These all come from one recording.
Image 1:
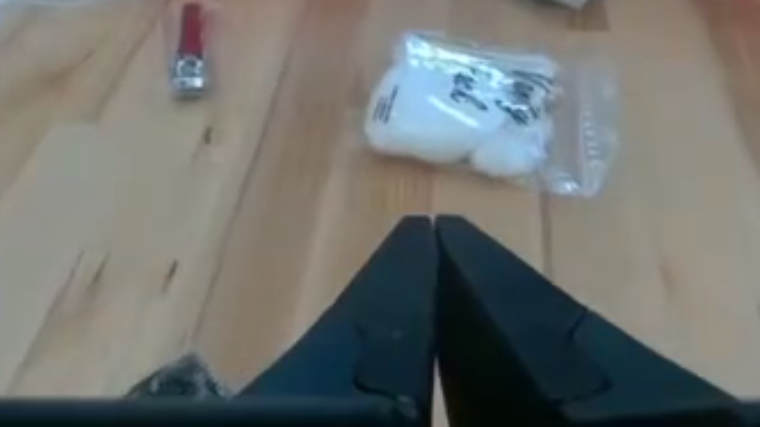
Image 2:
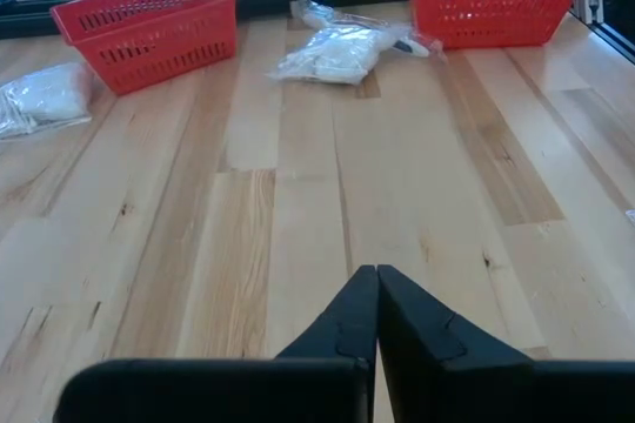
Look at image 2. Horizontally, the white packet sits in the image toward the left.
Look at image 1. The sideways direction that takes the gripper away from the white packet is left.
